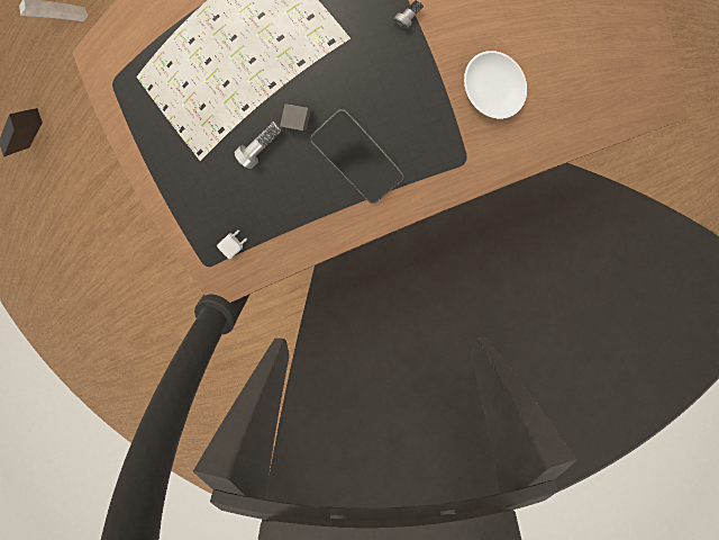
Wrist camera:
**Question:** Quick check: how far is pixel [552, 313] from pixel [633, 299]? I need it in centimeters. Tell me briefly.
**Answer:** Roughly 19.0 cm.

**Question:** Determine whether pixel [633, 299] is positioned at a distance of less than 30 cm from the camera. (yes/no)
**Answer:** No

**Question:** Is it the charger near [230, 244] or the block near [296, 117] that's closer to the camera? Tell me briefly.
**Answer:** The block, by the look of it.

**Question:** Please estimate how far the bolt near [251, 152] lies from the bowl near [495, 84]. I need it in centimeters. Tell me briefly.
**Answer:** Around 37.8 cm, point to point.

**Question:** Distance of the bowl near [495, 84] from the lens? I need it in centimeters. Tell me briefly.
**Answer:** I'd estimate 35.0 cm.

